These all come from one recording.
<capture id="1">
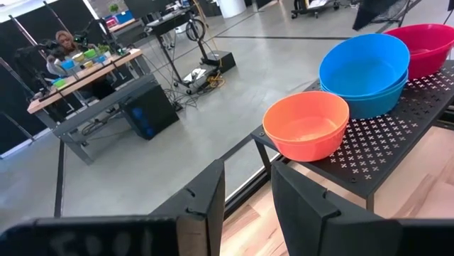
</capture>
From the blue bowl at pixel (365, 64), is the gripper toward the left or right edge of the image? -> left
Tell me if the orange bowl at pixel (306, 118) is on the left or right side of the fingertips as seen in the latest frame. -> right
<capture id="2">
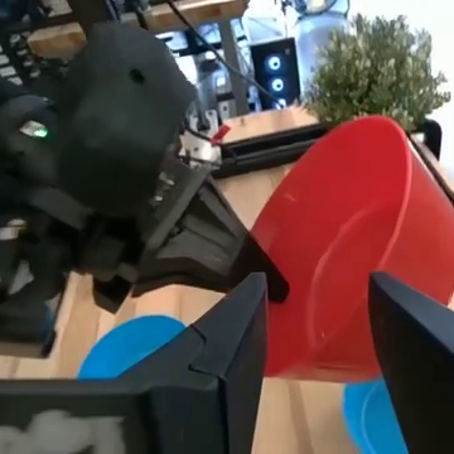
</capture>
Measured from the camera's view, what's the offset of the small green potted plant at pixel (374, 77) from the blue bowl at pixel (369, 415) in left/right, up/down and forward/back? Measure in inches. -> right 1.0 inches, up 13.3 inches and forward 3.9 inches
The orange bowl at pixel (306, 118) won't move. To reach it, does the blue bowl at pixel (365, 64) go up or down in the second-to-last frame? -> down
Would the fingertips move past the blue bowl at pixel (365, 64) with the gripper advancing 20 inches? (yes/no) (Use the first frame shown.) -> yes
